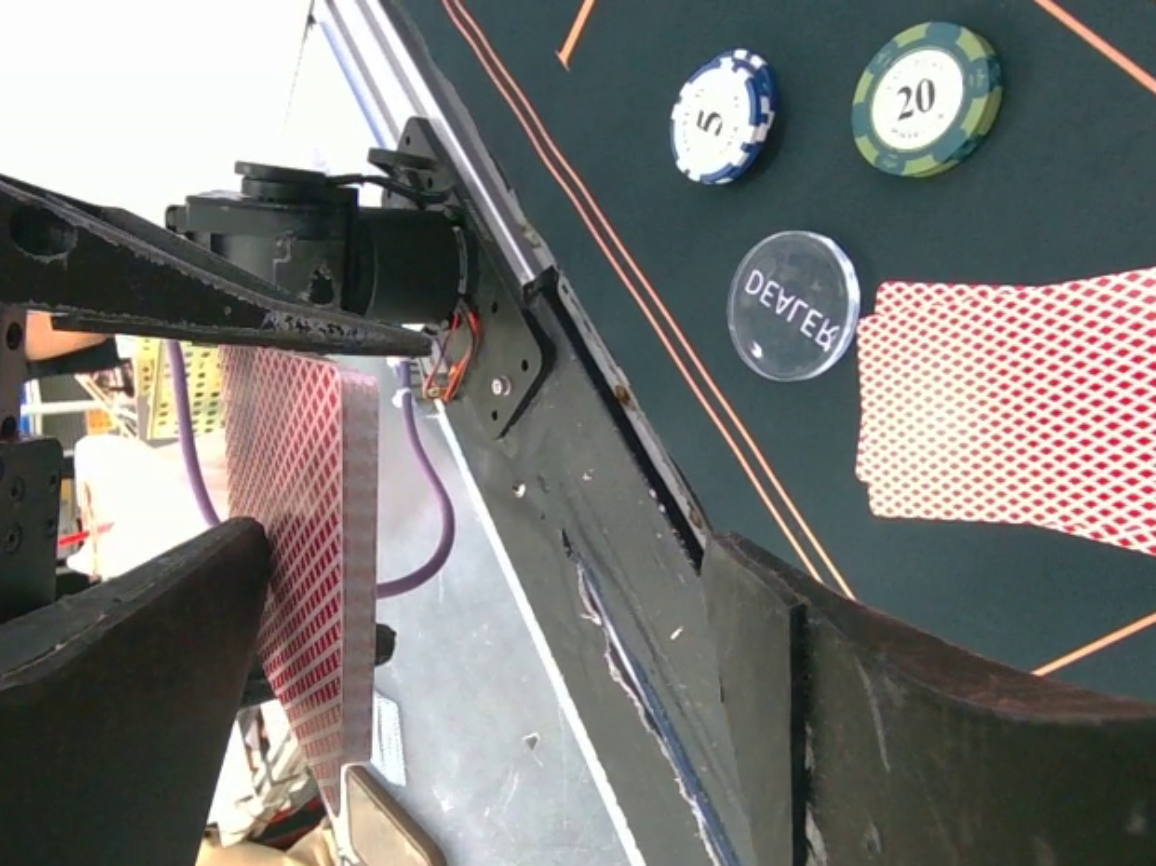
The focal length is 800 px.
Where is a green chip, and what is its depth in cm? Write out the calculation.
Pixel: (926, 101)
Edges: (864, 69), (988, 131)
Apparent span = √((988 − 864)² + (131 − 69)²) = 139 px
Real span ≈ 4.1 cm
Distance from the camera = focal length × real span ÷ apparent span = 800 × 4.1 ÷ 139 = 23.6 cm
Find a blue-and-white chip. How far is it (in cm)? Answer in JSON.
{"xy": [728, 101], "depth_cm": 27.1}
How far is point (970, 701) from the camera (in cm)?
6.7
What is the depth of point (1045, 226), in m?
0.20
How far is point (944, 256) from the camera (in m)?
0.23
